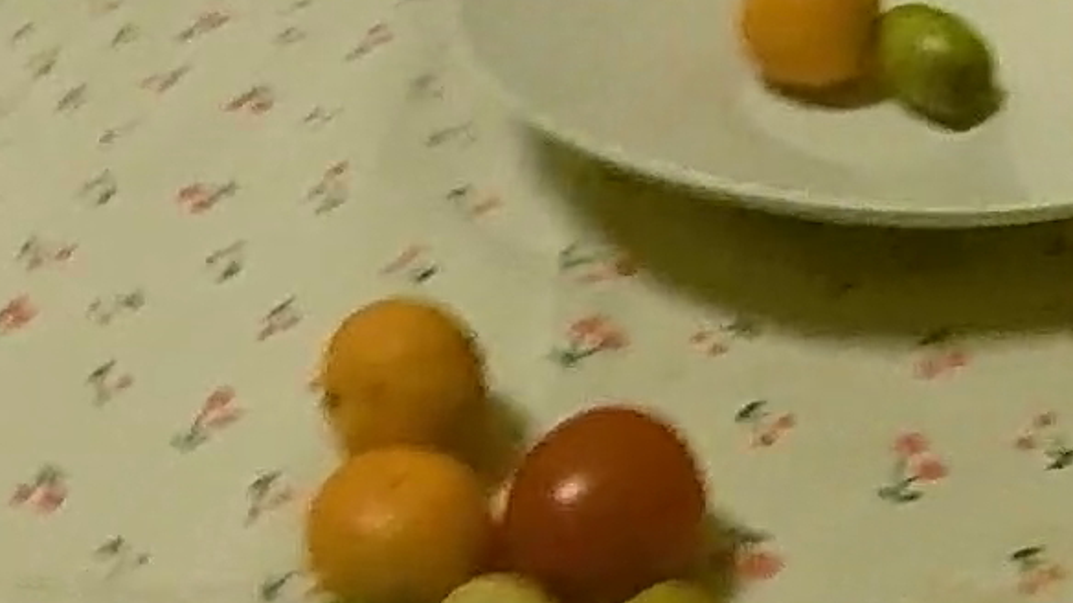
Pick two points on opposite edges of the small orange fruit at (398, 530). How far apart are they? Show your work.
Physical size ~ 3.1 cm
Edges: (337, 469), (455, 587)
Size in pixels = sqrt((455 - 337)**2 + (587 - 469)**2) = 167 px
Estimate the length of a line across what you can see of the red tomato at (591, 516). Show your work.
Physical size ~ 3.8 cm
Edges: (504, 565), (695, 459)
Size in pixels = sqrt((695 - 504)**2 + (565 - 459)**2) = 218 px
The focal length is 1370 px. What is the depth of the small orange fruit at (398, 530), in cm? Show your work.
Distance from the camera = focal length * physical size / size in pixels = 1370 * 3.1 / 167 = 25.4 cm
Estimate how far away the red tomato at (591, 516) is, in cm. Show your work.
Distance from the camera = focal length * physical size / size in pixels = 1370 * 3.8 / 218 = 23.9 cm
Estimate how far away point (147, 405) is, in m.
0.309
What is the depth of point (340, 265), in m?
0.323
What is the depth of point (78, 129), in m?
0.405
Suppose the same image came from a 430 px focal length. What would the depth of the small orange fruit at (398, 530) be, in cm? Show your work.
Distance from the camera = focal length * physical size / size in pixels = 430 * 3.1 / 167 = 8.0 cm
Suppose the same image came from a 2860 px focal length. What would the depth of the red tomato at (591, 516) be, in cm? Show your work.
Distance from the camera = focal length * physical size / size in pixels = 2860 * 3.8 / 218 = 49.9 cm
